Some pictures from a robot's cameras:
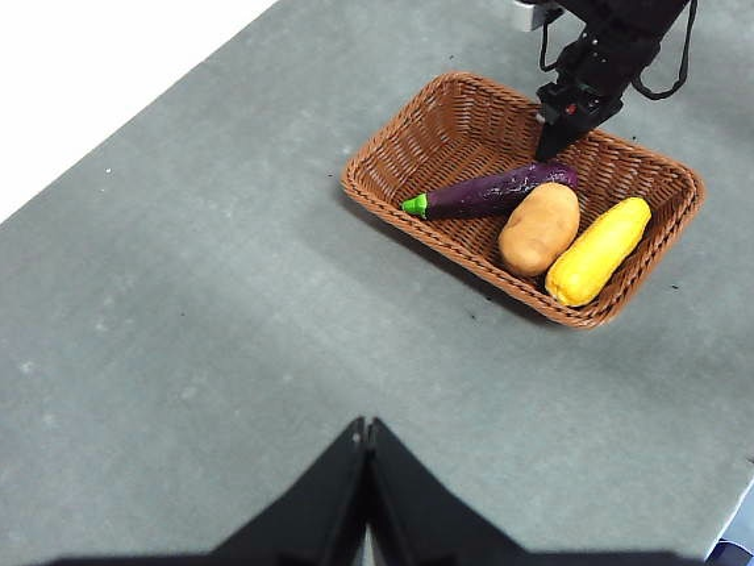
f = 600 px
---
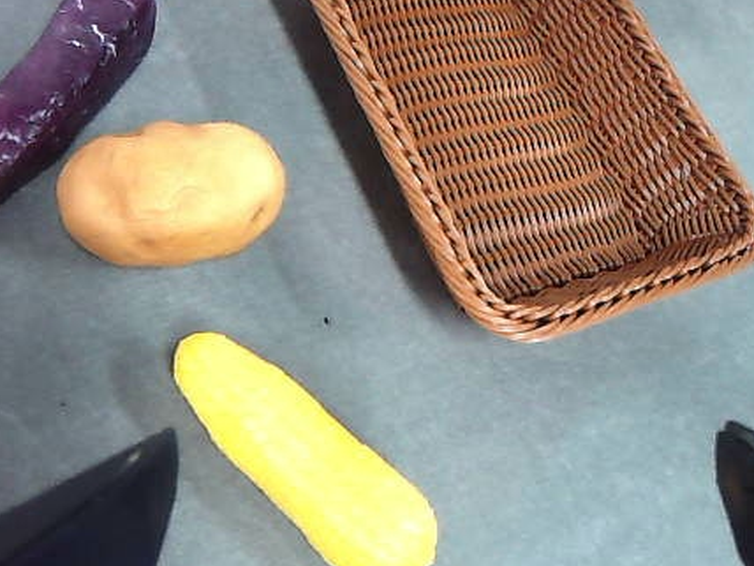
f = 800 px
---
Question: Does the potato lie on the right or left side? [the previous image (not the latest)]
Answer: right

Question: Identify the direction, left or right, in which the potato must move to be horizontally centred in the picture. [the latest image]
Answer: right

